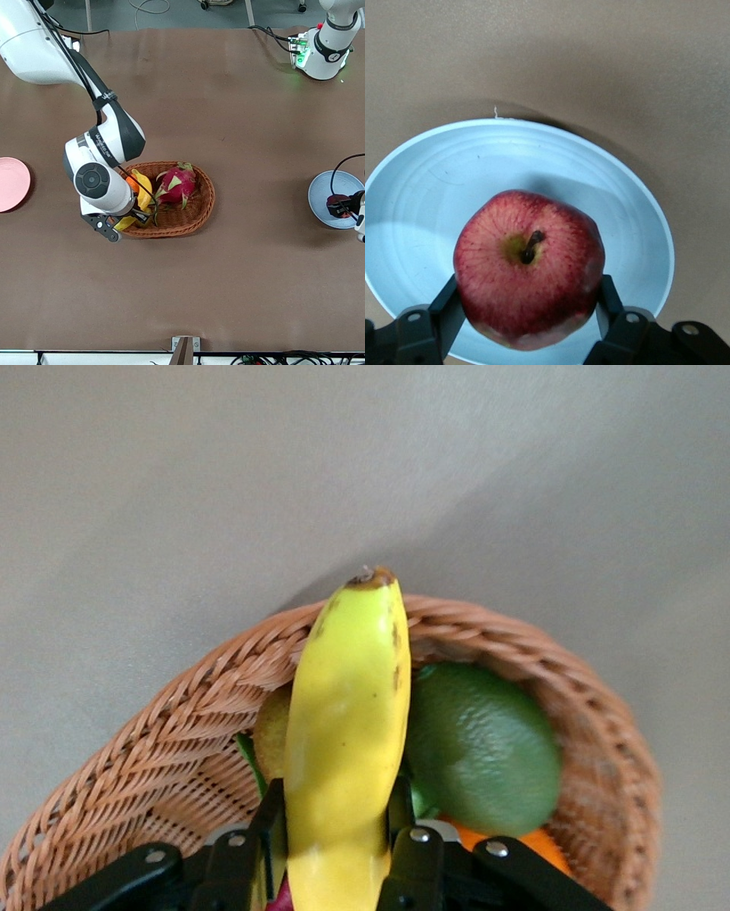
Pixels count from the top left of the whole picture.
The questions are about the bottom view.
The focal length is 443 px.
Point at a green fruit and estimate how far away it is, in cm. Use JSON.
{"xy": [485, 747], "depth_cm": 17.5}
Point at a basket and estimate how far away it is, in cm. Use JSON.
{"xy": [149, 753], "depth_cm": 18.8}
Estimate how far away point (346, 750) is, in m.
0.13
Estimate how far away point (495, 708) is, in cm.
17.9
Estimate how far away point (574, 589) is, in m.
0.23
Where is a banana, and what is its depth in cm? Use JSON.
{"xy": [343, 729], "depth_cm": 13.1}
